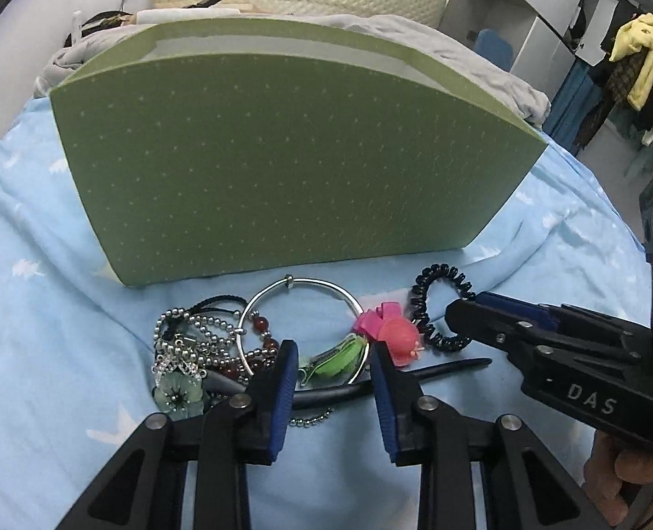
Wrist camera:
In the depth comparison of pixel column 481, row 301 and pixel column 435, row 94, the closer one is pixel column 435, row 94.
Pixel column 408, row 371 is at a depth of 0.129 m.
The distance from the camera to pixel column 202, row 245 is 0.119 m.
